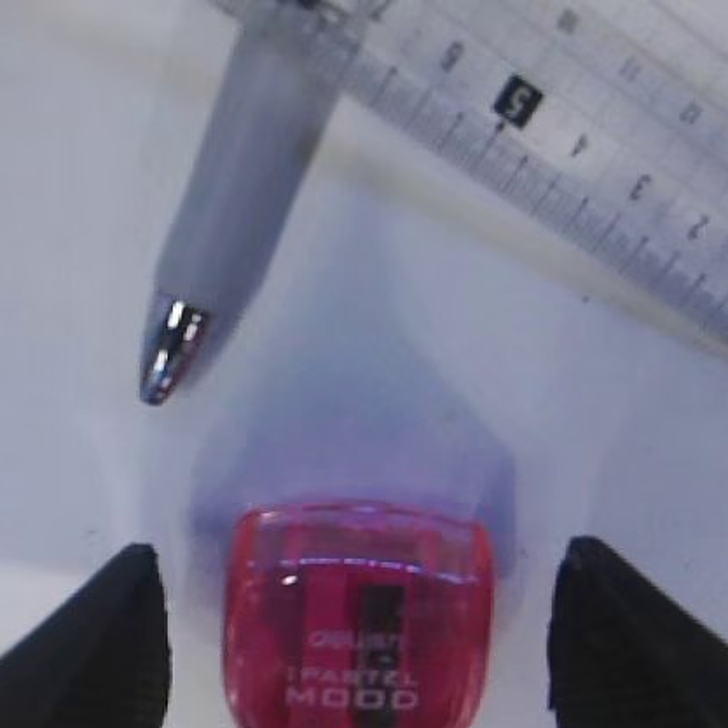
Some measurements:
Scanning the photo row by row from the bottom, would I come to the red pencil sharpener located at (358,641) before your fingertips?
yes
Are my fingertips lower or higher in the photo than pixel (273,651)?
higher
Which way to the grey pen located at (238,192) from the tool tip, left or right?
left
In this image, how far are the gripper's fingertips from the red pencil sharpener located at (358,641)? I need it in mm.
11mm
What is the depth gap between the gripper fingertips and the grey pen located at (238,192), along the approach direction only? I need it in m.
0.01m
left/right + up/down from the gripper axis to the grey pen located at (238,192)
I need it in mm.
14mm to the left; 50mm up
